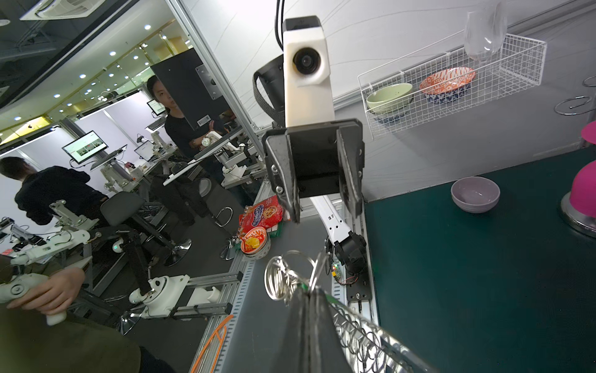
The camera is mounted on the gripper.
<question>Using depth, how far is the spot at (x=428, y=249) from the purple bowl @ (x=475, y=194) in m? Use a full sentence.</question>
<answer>From the spot at (x=428, y=249) to the purple bowl @ (x=475, y=194) it is 0.251 meters.</answer>
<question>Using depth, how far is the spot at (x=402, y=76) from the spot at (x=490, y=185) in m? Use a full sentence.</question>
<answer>From the spot at (x=402, y=76) to the spot at (x=490, y=185) it is 0.427 meters.</answer>
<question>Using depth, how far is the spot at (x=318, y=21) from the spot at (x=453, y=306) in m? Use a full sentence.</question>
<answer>From the spot at (x=318, y=21) to the spot at (x=453, y=306) it is 0.632 meters.</answer>
